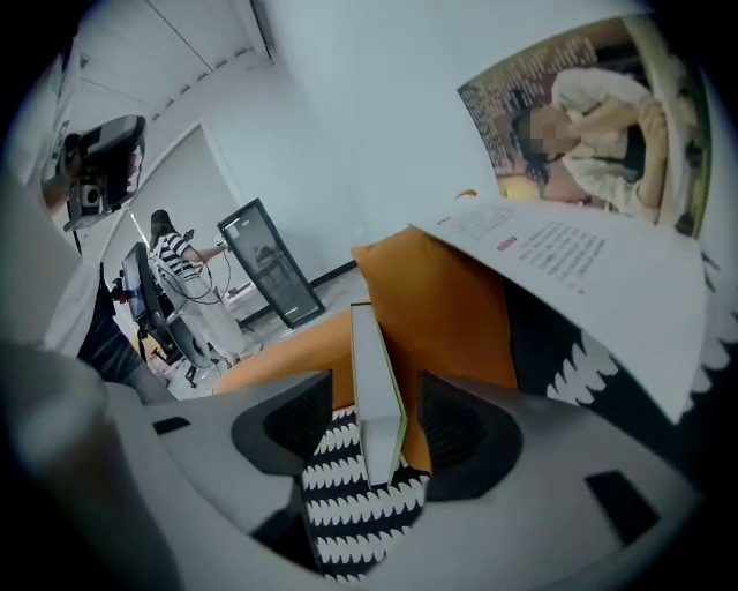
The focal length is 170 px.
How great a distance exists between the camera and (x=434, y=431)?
3.36 inches

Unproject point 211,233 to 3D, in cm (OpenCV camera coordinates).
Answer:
(-197.1, -70.7, 168.7)

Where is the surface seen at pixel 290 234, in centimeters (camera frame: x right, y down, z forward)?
(-88.4, -61.9, 180.7)

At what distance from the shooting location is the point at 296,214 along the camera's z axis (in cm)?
172.2

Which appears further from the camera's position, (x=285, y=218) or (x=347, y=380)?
(x=285, y=218)

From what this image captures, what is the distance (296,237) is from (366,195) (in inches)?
35.40

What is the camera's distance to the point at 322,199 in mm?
1696

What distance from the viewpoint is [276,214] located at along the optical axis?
168.5 cm

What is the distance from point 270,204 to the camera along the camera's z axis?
1632 millimetres

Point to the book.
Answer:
(376, 380)

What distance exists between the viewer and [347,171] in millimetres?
1585

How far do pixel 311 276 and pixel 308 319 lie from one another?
2.131 ft

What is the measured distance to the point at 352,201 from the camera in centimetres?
173.7

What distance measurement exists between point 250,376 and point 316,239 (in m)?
1.784

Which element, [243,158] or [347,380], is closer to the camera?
[347,380]

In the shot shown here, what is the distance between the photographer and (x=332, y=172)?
157.9cm

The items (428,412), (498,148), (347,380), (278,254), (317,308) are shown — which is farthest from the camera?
(317,308)

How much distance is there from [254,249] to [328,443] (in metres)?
1.467
